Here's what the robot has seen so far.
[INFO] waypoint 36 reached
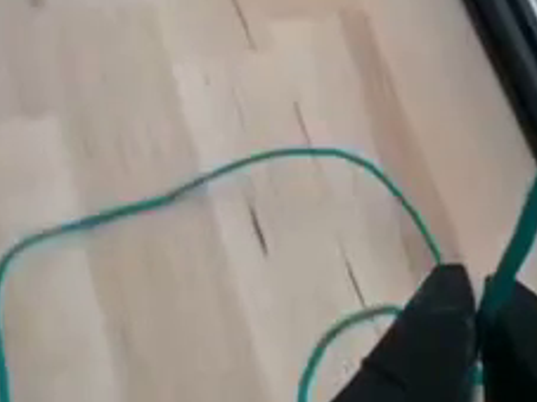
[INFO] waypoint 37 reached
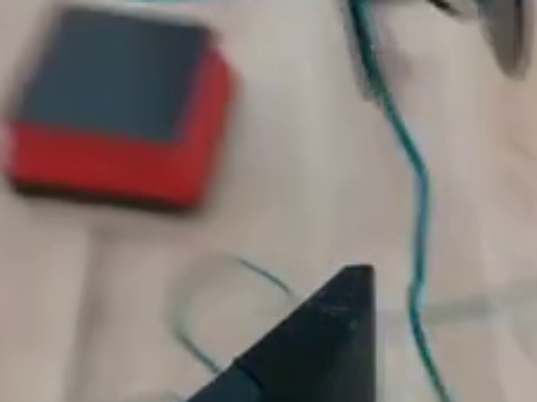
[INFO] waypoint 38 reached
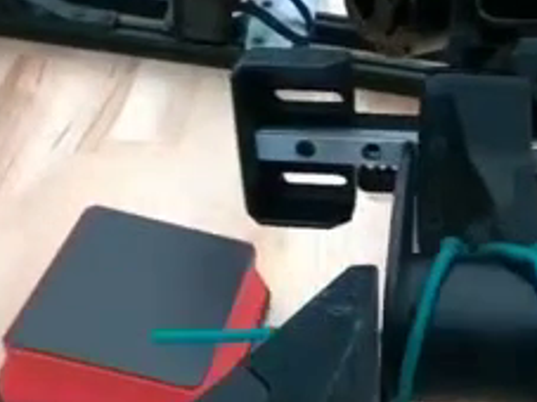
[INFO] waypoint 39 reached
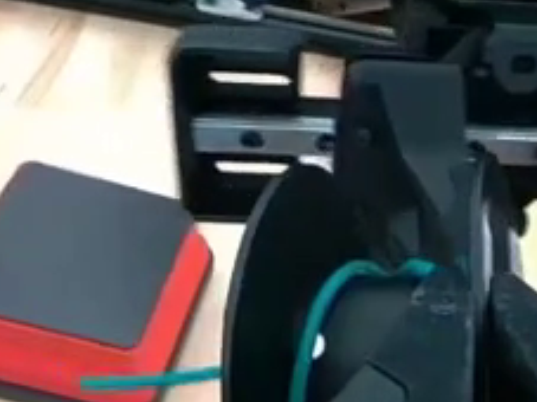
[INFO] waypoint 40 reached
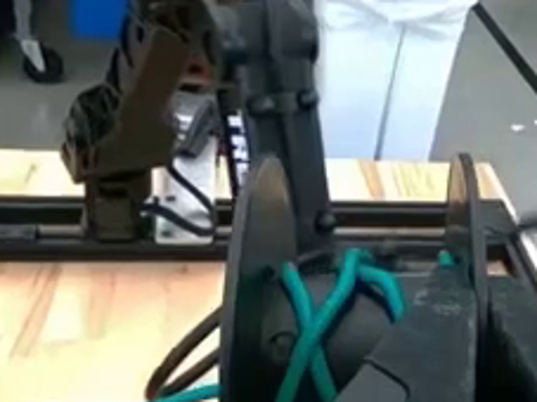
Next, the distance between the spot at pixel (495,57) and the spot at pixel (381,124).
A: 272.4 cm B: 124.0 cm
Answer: B
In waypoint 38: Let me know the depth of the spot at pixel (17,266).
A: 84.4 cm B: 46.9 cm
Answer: B
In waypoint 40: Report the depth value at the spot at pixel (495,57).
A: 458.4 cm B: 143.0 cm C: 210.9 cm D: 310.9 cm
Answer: D
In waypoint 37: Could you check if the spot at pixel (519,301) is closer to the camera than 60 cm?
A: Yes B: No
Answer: A
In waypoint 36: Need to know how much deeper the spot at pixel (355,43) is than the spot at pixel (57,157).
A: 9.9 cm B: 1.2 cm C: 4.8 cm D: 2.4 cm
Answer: C
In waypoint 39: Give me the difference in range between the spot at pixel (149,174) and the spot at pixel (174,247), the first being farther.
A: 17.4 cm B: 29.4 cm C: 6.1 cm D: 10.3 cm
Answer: D
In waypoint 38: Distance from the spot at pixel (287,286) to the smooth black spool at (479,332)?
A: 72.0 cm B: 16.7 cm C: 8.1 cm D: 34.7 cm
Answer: D
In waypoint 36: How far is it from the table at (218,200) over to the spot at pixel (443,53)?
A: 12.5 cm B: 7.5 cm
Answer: A
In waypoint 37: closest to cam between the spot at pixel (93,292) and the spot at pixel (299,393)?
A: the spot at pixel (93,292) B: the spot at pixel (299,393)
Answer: B
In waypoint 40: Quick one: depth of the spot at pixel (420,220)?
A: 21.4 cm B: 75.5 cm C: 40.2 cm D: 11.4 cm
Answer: B
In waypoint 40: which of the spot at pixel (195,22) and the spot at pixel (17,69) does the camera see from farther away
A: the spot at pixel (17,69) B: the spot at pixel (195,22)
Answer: A
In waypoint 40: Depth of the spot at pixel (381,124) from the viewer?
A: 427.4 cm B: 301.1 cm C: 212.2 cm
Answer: C
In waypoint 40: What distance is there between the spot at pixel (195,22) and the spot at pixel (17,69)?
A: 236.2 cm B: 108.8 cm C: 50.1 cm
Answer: A
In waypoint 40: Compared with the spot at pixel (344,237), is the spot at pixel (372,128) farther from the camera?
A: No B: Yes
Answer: B
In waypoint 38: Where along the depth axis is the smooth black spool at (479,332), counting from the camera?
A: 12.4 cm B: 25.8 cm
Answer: A
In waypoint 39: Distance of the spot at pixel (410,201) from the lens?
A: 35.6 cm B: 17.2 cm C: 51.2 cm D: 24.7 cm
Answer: B
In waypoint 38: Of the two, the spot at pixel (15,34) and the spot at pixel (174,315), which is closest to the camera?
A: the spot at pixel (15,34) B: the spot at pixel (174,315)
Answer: B
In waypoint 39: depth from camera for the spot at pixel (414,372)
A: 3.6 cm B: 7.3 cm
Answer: B
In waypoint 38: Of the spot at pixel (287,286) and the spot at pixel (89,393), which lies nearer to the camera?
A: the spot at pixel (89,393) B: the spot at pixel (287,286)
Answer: A
